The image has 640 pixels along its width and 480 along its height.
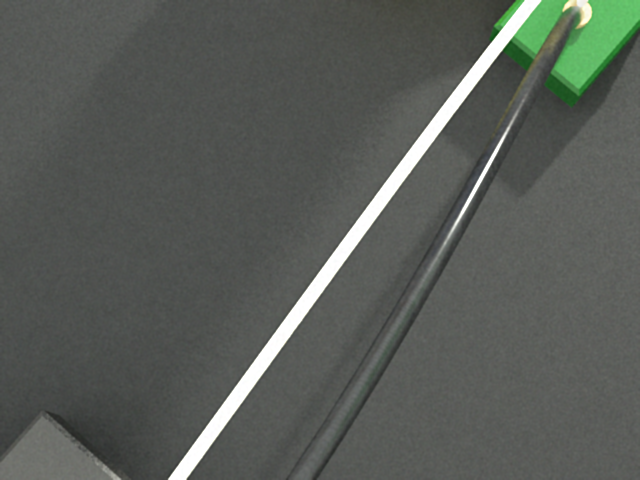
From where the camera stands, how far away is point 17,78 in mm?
756

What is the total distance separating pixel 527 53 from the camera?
2.405 feet

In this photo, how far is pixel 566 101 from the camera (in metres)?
0.749

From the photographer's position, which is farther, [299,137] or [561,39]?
[299,137]

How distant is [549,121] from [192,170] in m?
0.171

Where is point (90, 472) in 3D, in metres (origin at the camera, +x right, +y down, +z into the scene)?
(-0.099, 0.100, 0.679)

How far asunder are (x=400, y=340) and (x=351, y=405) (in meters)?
0.031

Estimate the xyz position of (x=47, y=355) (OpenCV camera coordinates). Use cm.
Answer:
(-12.7, 5.4, 73.4)

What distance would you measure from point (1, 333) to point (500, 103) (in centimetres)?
25.9

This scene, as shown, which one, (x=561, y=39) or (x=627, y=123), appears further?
(x=627, y=123)

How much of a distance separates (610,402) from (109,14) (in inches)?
11.84

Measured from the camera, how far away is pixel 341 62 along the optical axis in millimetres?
757

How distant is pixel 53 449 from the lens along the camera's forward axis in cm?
68.0

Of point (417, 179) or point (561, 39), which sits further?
point (417, 179)

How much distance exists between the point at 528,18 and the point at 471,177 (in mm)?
159

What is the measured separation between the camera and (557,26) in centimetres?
68.4

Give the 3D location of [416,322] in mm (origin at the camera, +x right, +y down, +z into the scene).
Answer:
(45, 38, 736)

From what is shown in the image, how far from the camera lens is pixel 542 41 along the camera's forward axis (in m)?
0.732

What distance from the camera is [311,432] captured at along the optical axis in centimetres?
72.8

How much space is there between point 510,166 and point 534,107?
0.031 meters

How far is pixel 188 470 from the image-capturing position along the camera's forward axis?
54.0cm
